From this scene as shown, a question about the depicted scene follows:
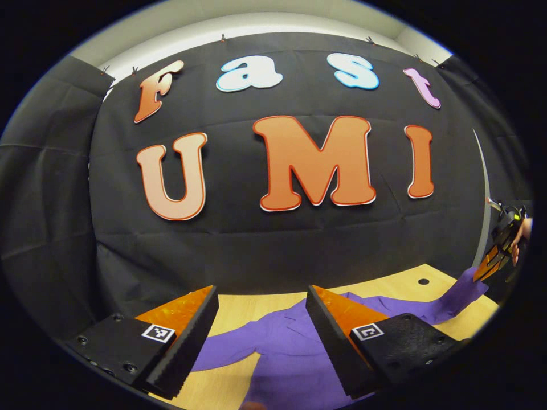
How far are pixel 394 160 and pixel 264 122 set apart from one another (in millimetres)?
459

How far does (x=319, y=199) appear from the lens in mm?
557

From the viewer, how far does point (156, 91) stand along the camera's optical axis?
532 millimetres

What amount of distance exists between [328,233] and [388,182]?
0.29 meters

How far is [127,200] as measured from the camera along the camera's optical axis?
586mm

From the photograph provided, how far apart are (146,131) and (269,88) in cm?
51.2

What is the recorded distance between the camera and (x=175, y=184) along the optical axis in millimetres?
573

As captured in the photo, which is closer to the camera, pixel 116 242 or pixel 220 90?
pixel 220 90

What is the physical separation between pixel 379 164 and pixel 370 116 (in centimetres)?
19.3

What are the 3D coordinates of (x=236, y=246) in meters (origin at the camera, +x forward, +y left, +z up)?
(0.613, 0.128, -0.167)

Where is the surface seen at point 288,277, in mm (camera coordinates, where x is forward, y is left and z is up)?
(644, -59, -311)

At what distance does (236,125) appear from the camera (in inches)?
20.53

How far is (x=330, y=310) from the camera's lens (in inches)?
3.97

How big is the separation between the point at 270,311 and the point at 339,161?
0.61 meters

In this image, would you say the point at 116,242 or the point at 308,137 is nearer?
the point at 308,137

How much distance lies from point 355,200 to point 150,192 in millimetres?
732

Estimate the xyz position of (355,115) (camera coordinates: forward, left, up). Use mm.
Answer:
(496, -277, 335)

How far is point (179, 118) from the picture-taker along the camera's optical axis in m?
0.54

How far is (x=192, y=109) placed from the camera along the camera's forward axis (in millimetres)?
531

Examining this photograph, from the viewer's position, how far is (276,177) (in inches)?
21.49
